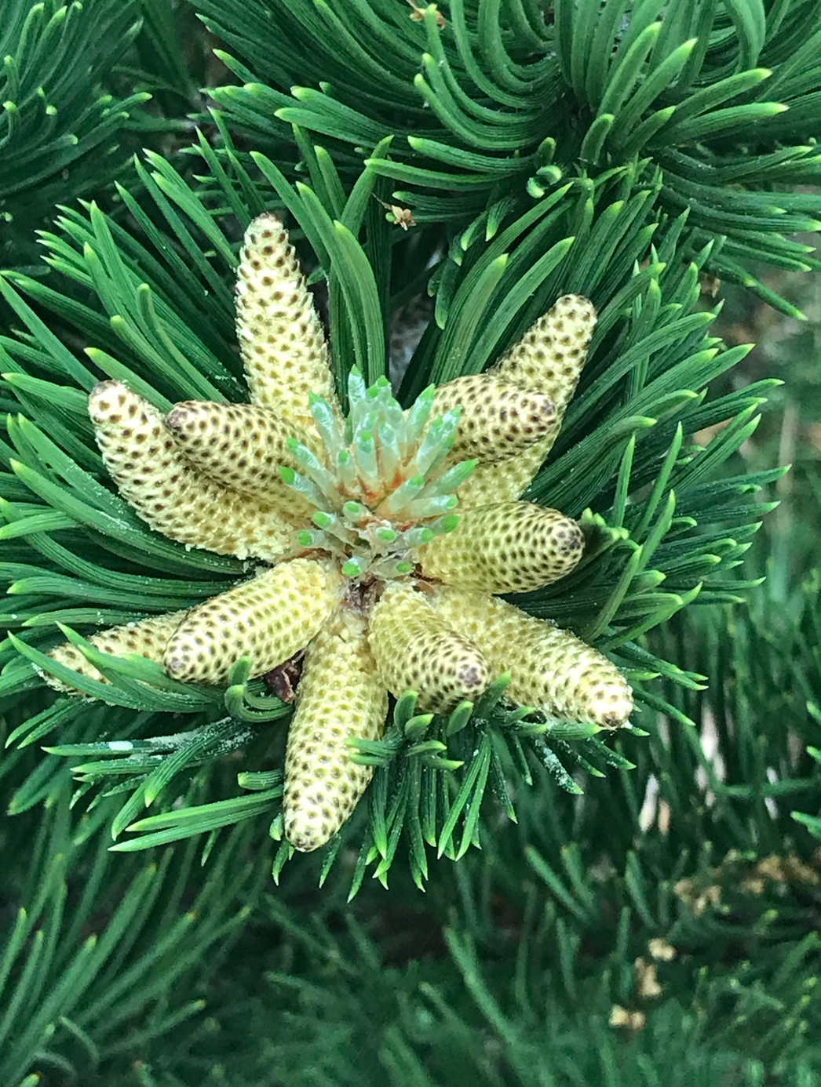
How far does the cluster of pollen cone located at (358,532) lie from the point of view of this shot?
12.8 cm

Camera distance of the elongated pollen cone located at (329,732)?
11.7 cm

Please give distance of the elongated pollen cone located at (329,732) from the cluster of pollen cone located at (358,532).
2.1 cm

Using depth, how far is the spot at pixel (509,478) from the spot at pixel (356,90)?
4.4 cm

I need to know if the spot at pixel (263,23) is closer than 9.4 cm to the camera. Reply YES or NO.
NO

